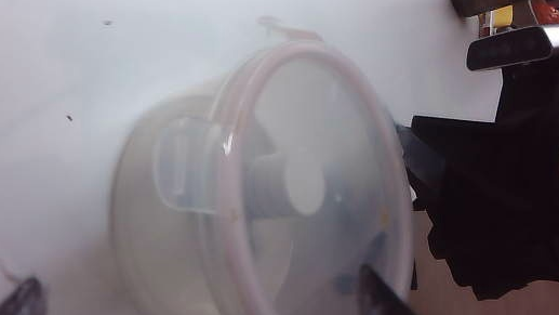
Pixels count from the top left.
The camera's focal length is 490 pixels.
<question>Work out how far the bottle near x=292, y=184 is from the camera's viewpoint.</question>
<answer>23.8 cm</answer>
<question>Operator check: the bottle near x=292, y=184 left or right of TCP?</question>
<answer>right</answer>
